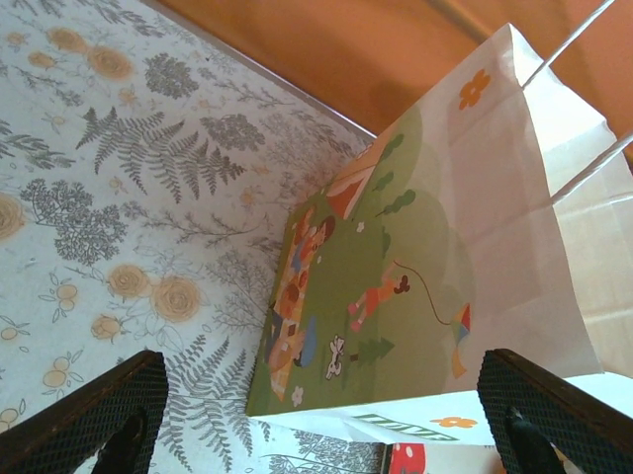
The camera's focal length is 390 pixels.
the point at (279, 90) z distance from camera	0.504 meters
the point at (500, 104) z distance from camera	0.202 meters
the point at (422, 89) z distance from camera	0.535 meters
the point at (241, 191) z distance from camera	0.407 meters
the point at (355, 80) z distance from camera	0.538 meters
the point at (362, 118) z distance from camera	0.589 meters
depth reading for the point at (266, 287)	0.376 meters
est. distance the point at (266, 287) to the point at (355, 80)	0.330 meters
